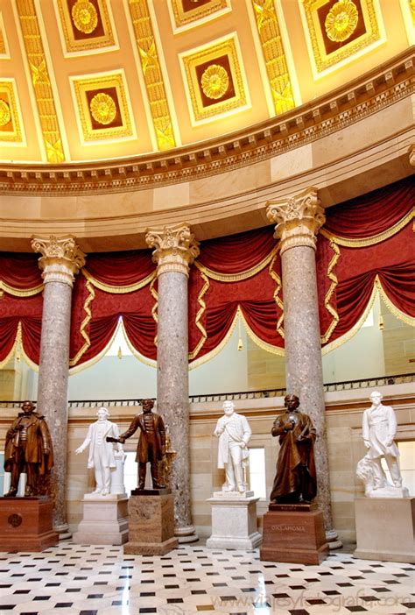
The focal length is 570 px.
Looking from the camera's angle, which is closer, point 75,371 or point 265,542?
point 265,542

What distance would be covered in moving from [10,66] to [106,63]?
7.15 feet

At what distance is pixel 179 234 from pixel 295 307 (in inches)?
120

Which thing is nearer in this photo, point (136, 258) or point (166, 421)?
point (166, 421)

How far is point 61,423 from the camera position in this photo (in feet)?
38.0

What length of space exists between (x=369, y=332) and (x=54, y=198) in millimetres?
8643

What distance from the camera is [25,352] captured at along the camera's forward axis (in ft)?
41.5

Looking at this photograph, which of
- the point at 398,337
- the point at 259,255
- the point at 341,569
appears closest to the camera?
the point at 341,569

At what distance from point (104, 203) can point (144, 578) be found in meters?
8.14

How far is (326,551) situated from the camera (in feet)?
27.9

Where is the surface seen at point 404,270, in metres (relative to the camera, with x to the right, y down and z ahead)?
(3.48, -0.66, 10.05)

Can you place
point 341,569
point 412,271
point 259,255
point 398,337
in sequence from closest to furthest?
point 341,569, point 412,271, point 259,255, point 398,337

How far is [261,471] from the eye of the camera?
1131 cm

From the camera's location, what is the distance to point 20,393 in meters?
16.0

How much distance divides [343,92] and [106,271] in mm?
6382

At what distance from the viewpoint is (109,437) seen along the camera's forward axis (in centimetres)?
951

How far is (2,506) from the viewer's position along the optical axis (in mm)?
9688

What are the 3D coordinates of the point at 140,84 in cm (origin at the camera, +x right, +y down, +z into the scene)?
(-151, -502, 1286)

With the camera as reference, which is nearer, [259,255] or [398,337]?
[259,255]

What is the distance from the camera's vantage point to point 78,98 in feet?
43.4

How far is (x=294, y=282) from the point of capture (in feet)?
35.1

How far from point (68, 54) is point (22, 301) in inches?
225

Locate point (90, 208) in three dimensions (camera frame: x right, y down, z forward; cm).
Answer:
(-262, -223, 1278)
